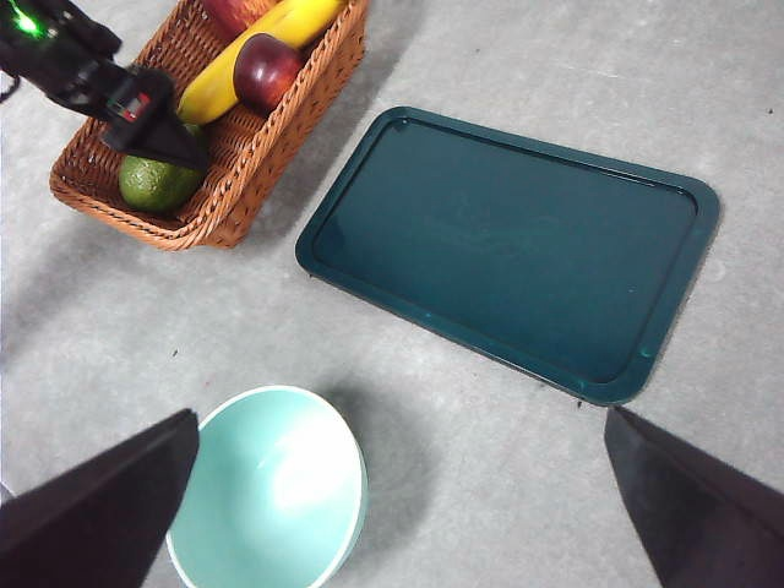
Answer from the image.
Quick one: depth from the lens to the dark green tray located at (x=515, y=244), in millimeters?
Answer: Approx. 386 mm.
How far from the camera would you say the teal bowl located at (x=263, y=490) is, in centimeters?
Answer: Approx. 36.6 cm.
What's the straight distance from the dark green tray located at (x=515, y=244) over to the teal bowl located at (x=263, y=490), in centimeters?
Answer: Approx. 23.8 cm.
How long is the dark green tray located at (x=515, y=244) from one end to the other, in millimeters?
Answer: Approx. 274 mm.
